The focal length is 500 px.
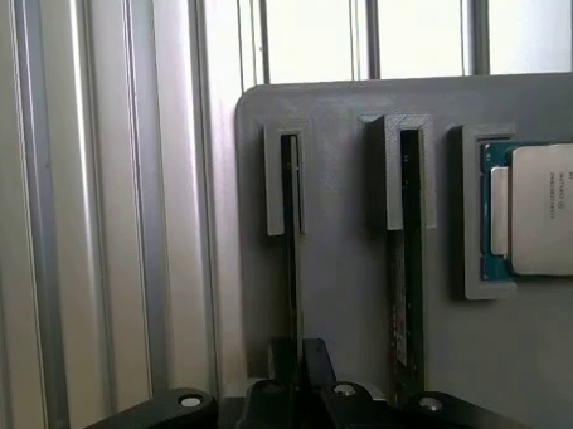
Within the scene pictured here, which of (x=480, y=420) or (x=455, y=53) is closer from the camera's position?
(x=480, y=420)

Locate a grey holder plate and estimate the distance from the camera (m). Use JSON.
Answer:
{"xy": [344, 323], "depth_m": 0.174}

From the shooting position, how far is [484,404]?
0.585ft

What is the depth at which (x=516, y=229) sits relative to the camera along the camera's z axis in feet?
0.528

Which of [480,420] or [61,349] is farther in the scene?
[61,349]

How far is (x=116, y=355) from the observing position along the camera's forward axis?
17.7cm

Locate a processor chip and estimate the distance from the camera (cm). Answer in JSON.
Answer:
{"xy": [564, 208], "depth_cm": 16.1}

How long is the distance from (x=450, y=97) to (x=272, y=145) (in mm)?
65

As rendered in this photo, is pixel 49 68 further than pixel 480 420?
Yes

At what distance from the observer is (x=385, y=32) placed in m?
0.178

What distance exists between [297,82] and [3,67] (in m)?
0.106

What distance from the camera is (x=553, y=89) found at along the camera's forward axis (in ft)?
0.572

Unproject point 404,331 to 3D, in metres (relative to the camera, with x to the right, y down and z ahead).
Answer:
(0.038, 0.038, 0.161)

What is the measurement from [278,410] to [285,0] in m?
0.138

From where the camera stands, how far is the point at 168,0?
0.569ft

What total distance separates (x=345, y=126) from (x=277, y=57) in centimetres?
3.5

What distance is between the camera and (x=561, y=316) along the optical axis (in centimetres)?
17.8

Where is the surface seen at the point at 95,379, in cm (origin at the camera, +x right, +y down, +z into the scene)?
(-7.0, 6.1, 17.7)

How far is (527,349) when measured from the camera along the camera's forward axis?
178 mm

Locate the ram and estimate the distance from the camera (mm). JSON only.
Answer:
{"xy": [290, 229], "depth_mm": 157}
